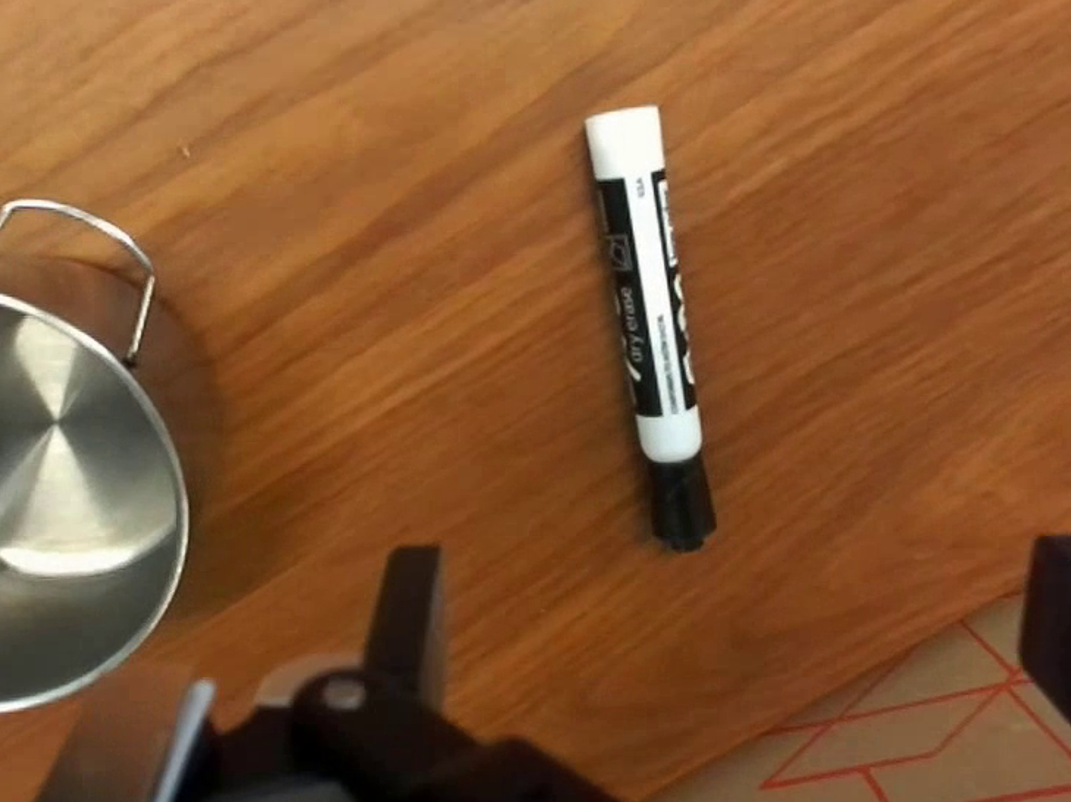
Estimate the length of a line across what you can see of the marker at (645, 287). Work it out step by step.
Physical span ≈ 12.3 cm
Endpoints: (621, 111), (681, 550)
Apparent span = sqrt((681 - 621)^2 + (550 - 111)^2) = 443 px
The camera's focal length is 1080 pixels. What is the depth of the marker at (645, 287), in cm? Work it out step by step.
Depth = focal length * physical span / apparent span = 1080 * 12.3 / 443 = 30.0 cm
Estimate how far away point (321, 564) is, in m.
0.314
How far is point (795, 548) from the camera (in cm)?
32.9
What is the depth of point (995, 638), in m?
0.328
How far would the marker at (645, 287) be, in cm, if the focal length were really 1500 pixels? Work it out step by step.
Depth = focal length * physical span / apparent span = 1500 * 12.3 / 443 = 41.6 cm
